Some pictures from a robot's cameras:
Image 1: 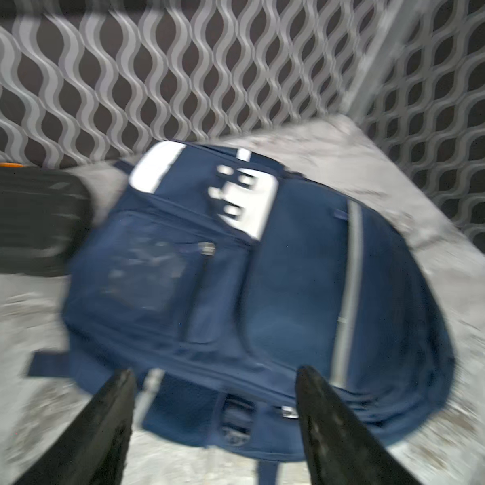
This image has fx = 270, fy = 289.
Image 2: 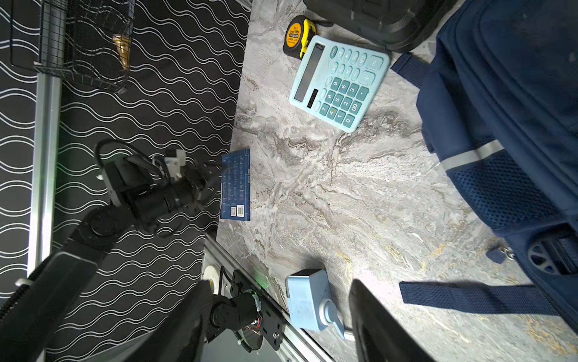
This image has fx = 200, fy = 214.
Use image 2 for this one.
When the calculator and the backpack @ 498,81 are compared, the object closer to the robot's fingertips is the backpack.
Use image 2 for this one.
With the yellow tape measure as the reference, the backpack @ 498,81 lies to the right in the picture.
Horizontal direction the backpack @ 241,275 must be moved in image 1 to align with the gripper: left.
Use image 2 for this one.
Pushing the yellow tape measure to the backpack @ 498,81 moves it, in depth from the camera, closer
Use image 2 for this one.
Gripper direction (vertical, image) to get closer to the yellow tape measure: up.
